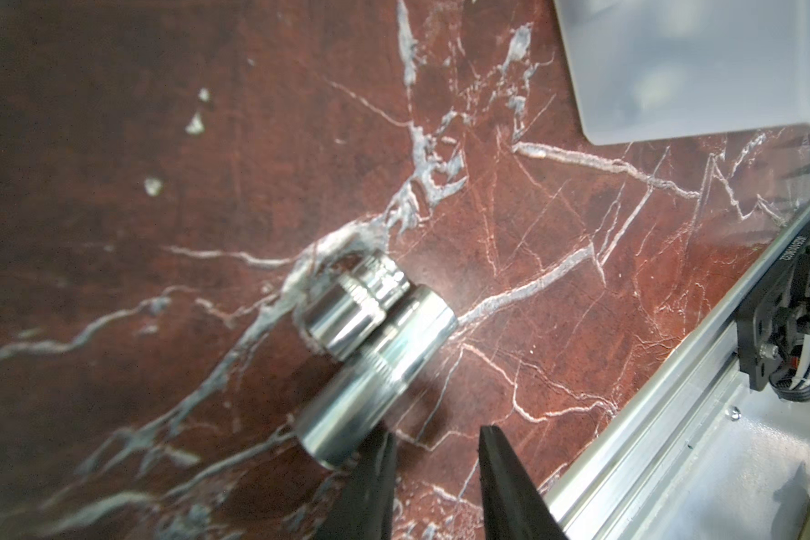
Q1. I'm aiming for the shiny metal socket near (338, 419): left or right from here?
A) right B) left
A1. B

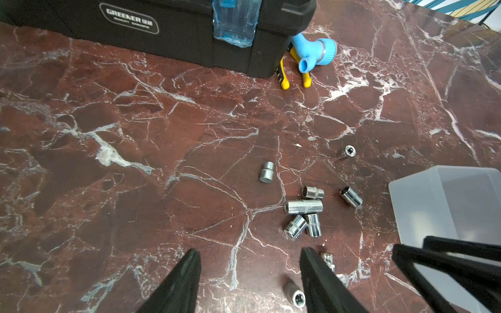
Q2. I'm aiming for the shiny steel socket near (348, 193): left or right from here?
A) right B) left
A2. A

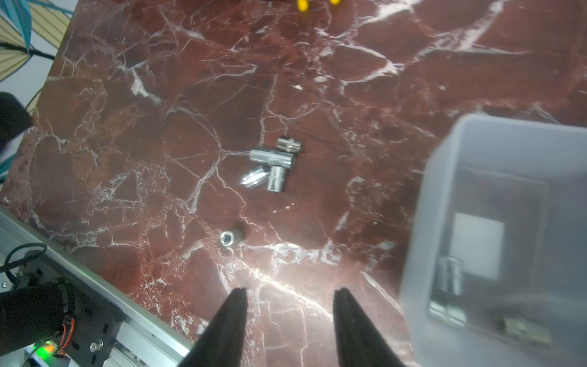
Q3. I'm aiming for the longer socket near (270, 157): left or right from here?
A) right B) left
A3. B

